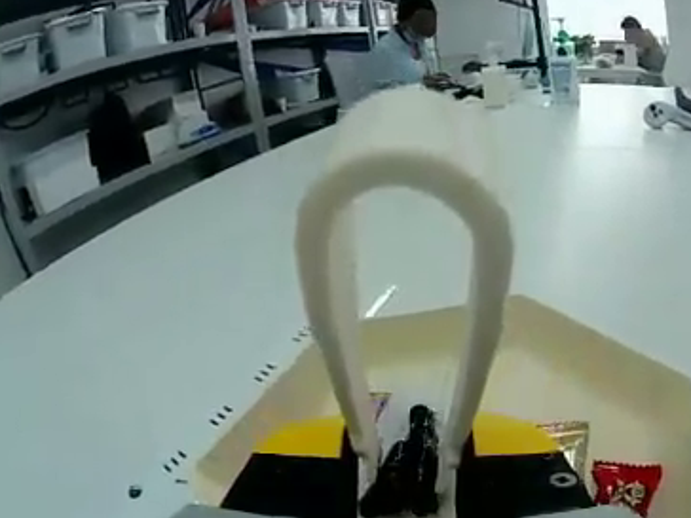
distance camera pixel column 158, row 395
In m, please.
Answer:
0.244 meters or so.
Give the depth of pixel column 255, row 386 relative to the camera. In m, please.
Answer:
I'd estimate 0.240 meters.
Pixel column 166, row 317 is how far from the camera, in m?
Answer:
It's roughly 0.337 meters from the lens.
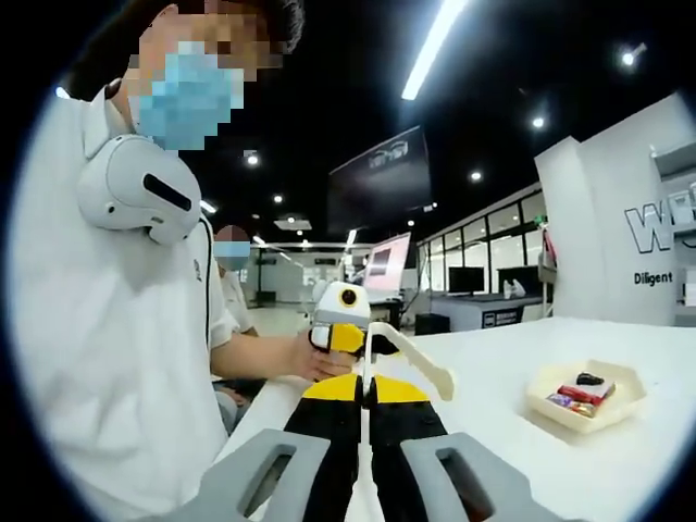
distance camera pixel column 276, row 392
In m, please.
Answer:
0.320 meters or so.
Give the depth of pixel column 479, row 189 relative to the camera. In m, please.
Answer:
I'd estimate 3.648 meters.
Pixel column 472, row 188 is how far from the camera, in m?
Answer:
It's roughly 3.658 meters from the lens.
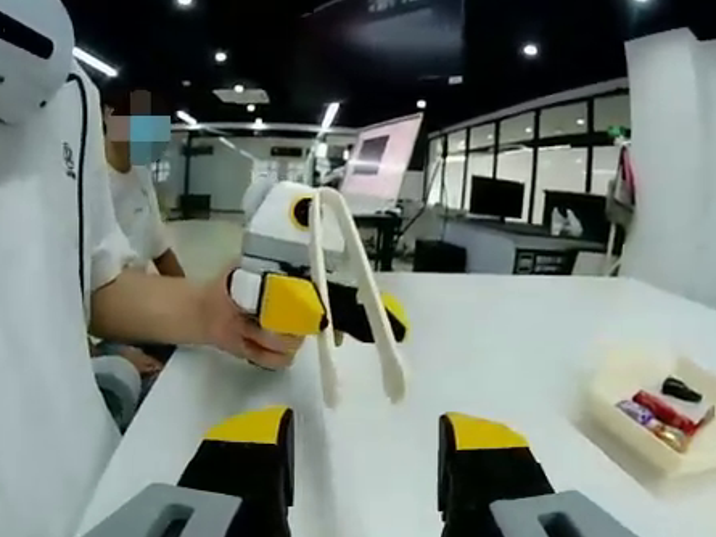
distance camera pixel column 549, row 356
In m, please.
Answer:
0.360 meters or so.
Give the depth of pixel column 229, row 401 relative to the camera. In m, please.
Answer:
I'd estimate 0.250 meters.
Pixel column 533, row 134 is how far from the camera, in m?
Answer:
It's roughly 3.837 meters from the lens.
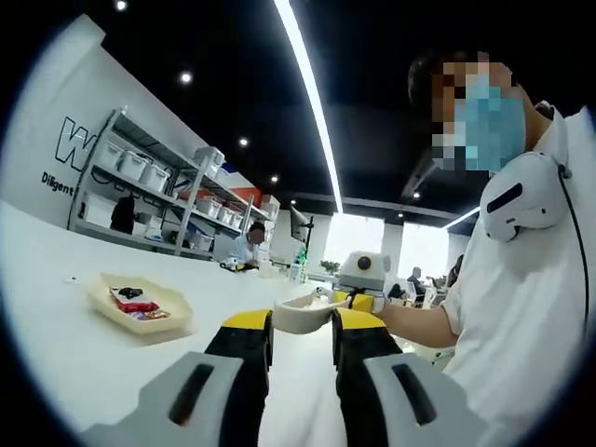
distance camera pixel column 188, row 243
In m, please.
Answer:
2.504 meters or so.
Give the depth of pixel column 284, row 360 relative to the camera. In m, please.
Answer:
I'd estimate 0.248 meters.
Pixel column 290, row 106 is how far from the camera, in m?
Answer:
It's roughly 2.400 meters from the lens.
